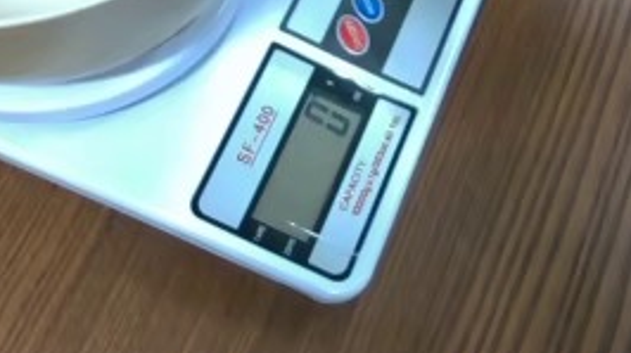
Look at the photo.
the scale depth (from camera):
256 millimeters.
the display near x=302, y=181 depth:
255 millimeters.
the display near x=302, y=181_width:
20 millimeters.
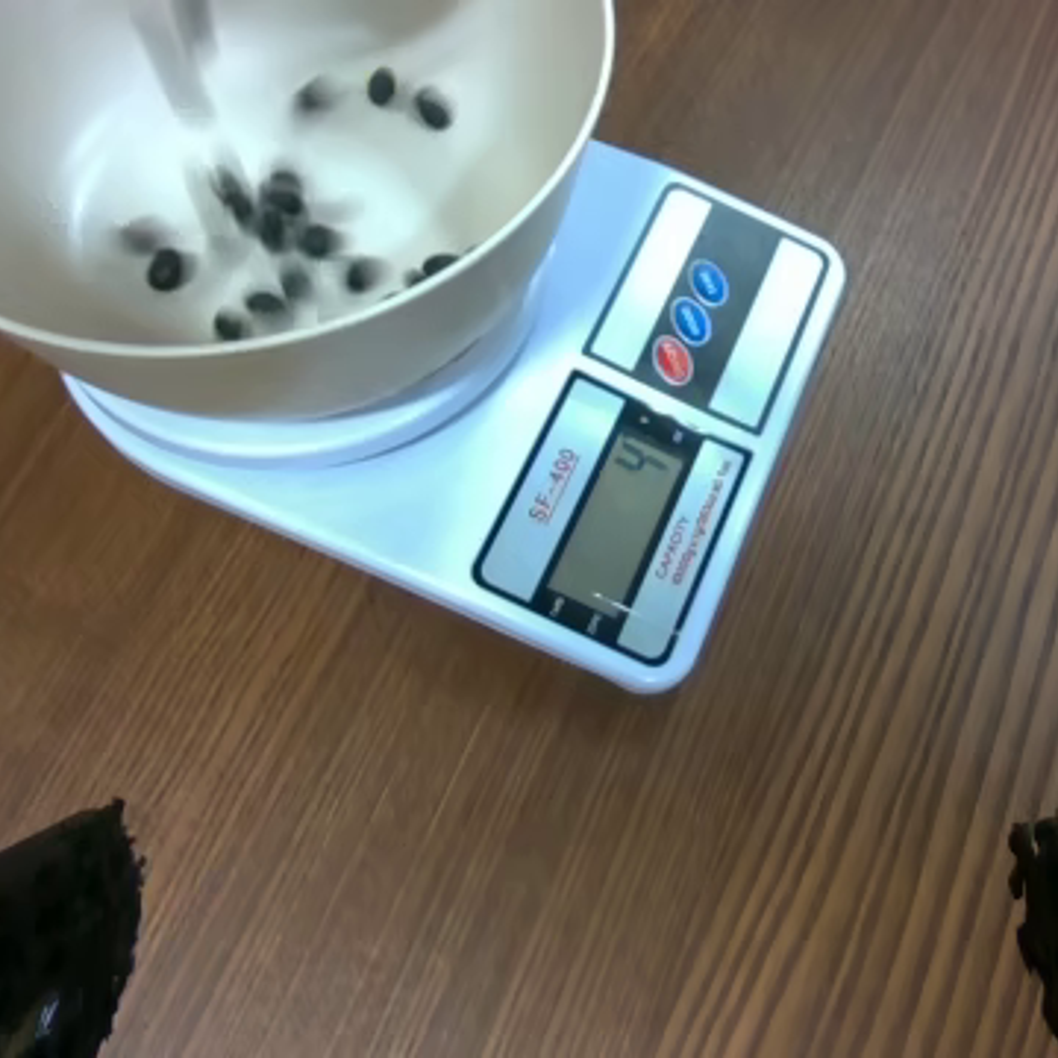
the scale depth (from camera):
256 millimeters.
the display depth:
252 millimeters.
